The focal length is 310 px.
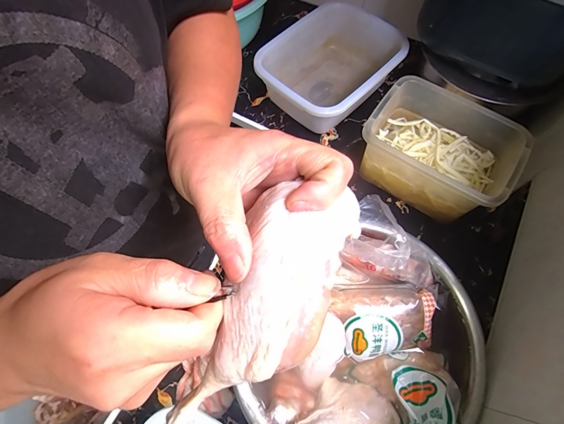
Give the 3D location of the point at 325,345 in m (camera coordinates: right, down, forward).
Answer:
(0.061, 0.185, 0.426)

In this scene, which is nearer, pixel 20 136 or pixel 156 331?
pixel 156 331

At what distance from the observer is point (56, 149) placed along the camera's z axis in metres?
0.20

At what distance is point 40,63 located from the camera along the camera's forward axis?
0.541 ft

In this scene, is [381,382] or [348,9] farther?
[348,9]

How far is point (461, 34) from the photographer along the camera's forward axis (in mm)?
484

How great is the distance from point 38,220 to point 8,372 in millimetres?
90

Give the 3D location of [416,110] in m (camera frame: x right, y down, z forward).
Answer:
(0.261, -0.197, 0.596)

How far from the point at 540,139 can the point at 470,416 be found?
46.3 centimetres

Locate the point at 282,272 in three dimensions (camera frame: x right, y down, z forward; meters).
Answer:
(0.000, 0.030, 0.153)

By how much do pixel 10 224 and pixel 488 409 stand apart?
52.2 cm

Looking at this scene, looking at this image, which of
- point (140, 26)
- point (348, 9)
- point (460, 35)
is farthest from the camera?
point (348, 9)

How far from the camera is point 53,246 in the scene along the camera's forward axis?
0.680 feet

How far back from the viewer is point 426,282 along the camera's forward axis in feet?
1.49

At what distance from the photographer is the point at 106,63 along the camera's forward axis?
0.627 feet

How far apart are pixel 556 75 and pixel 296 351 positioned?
0.56 m

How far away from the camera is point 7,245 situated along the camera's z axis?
0.601ft

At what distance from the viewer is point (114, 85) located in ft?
0.66

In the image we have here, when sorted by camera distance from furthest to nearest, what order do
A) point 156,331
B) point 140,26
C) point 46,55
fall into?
point 140,26, point 46,55, point 156,331

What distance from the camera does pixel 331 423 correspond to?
14.98 inches

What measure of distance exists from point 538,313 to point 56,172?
0.52 metres

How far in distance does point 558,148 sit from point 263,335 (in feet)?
1.98
